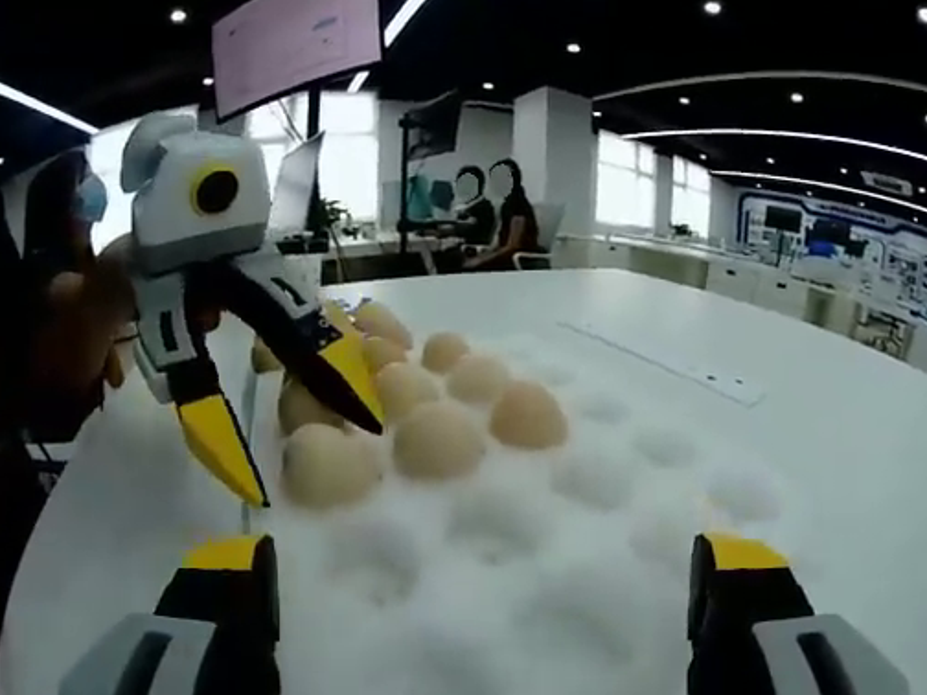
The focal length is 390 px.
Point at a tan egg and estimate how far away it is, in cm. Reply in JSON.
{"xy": [526, 420], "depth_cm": 19.5}
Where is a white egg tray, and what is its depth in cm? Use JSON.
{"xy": [482, 627], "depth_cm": 9.7}
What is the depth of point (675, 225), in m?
5.83
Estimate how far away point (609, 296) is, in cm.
73.9
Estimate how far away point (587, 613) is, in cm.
10.0
